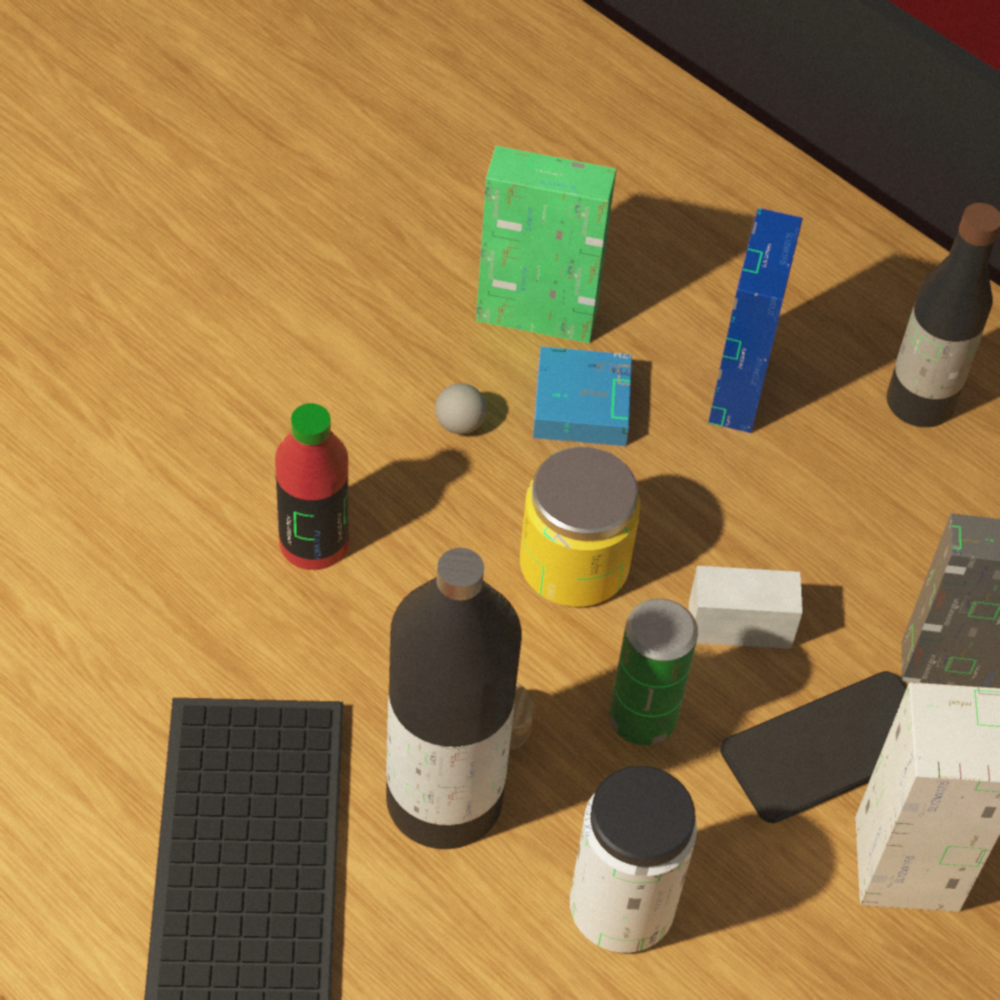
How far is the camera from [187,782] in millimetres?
1632

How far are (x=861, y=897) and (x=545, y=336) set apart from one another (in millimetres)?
576

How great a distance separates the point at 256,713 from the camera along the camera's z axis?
1673 mm

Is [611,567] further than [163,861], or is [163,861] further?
[611,567]

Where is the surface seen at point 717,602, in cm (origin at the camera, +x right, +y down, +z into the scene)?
(16.8, 7.9, 170.8)

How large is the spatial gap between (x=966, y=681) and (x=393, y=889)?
48.0cm

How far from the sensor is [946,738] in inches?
58.18

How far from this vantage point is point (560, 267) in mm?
1848

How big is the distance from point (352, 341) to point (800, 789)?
21.92 inches

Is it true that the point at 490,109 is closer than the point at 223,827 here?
No

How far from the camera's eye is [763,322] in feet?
5.762

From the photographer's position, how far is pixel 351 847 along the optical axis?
1.628 metres

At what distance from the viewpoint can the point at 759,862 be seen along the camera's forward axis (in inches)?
64.51

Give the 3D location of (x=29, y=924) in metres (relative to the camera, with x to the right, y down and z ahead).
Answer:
(-0.337, 0.304, 1.579)

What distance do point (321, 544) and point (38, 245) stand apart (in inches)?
16.89

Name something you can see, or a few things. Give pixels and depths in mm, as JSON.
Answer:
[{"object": "ball", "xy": [460, 408], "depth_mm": 1822}]

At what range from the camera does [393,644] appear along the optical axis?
1.457 meters

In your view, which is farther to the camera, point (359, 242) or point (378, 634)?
point (359, 242)
